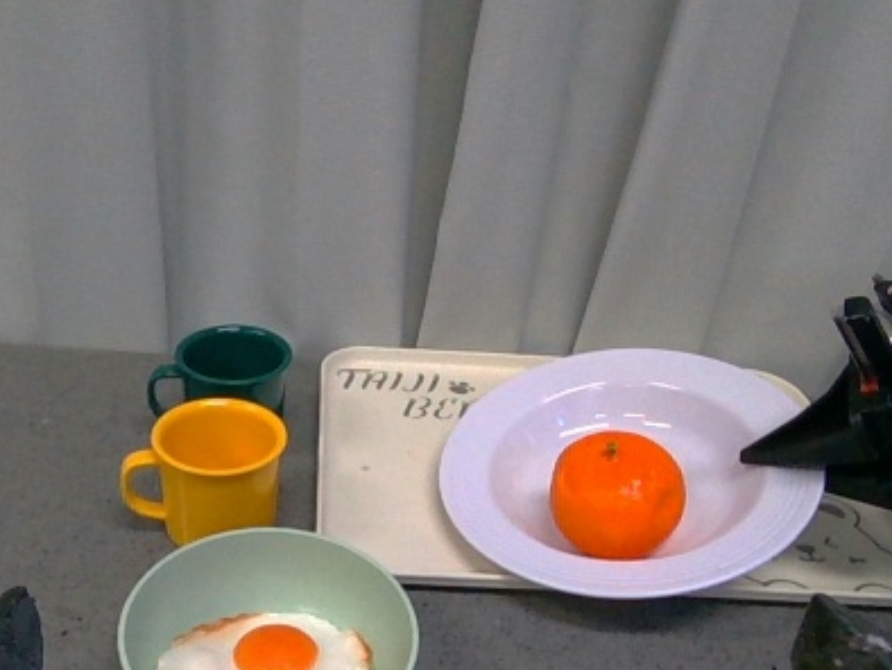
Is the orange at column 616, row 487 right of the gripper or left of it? right
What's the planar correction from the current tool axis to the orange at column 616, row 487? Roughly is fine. 0.15 meters right; 0.20 meters down
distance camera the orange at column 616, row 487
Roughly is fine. 0.51 meters
